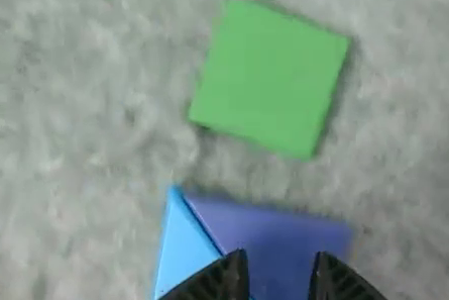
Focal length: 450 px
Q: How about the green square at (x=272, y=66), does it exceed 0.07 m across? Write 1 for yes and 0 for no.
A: 0
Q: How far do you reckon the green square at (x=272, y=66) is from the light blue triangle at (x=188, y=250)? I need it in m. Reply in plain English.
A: The actual distance between the green square at (x=272, y=66) and the light blue triangle at (x=188, y=250) is close to 0.058 m.
